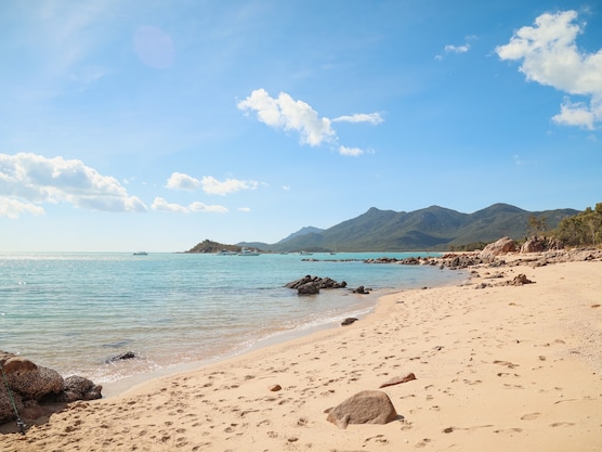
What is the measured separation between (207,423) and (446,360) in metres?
5.64

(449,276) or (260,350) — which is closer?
(260,350)

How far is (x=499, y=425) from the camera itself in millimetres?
4567

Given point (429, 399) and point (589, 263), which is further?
point (589, 263)

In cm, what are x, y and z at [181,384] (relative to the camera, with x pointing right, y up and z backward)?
(-332, -442, -950)

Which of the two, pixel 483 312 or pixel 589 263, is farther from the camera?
pixel 589 263

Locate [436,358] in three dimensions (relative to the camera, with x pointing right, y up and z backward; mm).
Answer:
(3482, -3389, -8565)

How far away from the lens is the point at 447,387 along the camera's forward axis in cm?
638

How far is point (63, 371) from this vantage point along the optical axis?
37.6 ft

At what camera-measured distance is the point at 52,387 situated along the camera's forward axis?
8214 millimetres

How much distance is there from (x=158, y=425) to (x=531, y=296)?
61.7 ft

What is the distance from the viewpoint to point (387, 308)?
21.8 m

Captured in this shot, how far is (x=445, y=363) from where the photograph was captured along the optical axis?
7949 mm

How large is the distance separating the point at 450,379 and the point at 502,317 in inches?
312

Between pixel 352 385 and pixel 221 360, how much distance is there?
6.34 meters

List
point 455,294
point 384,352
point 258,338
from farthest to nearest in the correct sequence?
point 455,294
point 258,338
point 384,352

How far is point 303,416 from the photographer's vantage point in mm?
6125

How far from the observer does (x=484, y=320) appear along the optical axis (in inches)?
509

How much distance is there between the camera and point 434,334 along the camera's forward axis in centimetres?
1178

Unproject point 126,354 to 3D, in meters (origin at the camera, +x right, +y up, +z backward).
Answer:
(-6.53, -4.84, -12.81)

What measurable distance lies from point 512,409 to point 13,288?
156 ft

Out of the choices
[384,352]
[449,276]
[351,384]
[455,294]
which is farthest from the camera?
[449,276]

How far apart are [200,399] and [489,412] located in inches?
242
